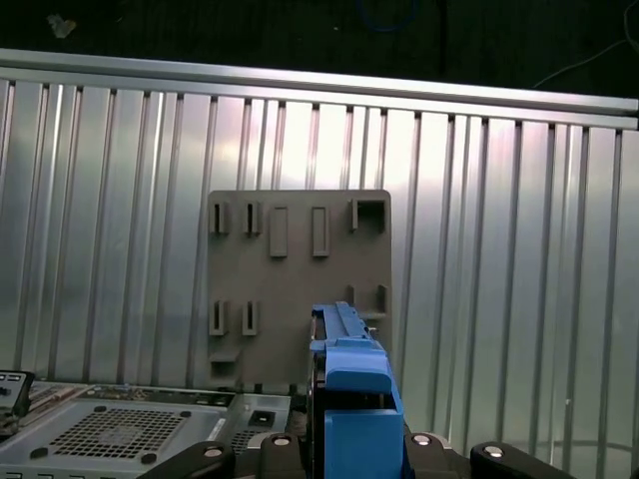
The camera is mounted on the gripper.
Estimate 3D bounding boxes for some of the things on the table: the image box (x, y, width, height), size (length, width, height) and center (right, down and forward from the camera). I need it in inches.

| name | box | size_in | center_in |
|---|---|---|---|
| gray plastic board | [208, 191, 183, 196] | [8.4, 7.9, 1.7] | [-0.8, 2.1, 16.8] |

